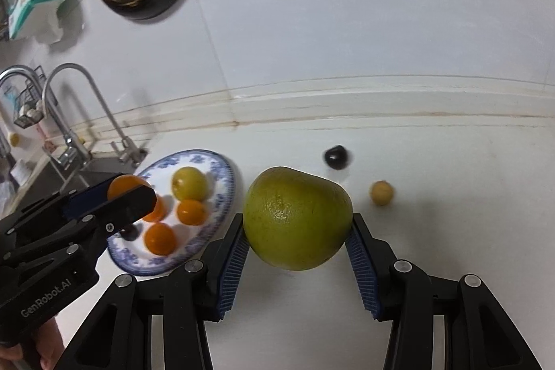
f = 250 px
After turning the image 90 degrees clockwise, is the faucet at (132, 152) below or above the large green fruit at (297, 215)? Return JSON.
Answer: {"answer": "above"}
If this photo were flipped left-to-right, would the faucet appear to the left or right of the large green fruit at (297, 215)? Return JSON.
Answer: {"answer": "right"}
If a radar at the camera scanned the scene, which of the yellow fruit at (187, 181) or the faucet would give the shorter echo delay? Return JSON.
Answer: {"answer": "the yellow fruit"}
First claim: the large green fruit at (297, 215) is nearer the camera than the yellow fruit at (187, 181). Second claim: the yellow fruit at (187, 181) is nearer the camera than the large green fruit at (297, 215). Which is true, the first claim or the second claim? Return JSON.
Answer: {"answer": "the first claim"}
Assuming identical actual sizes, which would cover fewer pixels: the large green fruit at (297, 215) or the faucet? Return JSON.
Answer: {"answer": "the faucet"}
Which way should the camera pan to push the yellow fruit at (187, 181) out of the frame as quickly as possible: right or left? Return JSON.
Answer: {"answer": "right"}
